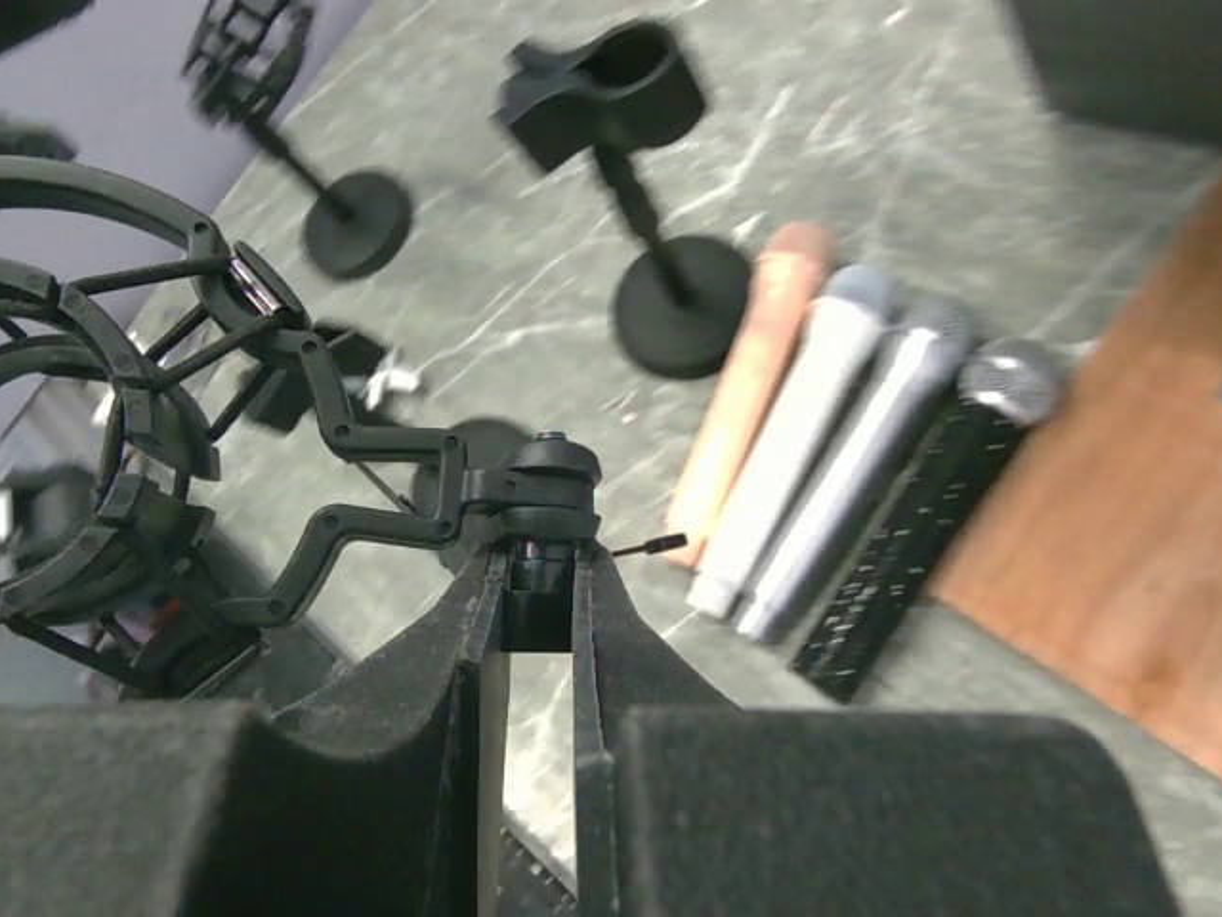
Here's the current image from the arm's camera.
Prompt: If the robot picked up the clip stand at 604,96, which horizontal direction would it need to carry it to reach the pale microphone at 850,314?
Response: right

Prompt: Find the wooden board at 1159,562 in the image. Is the pale microphone to the right or left of it?
Response: left

Prompt: Considering only the image's vertical axis, to reach the clip stand at 604,96, which way does the wooden board at 1159,562 need to move?
Response: up

Prompt: is the pale microphone less than 2 cm across
Return a boolean.
Response: false

Prompt: which way does the clip stand at 604,96 move in the image to get to the pale microphone, up or down?
Response: down

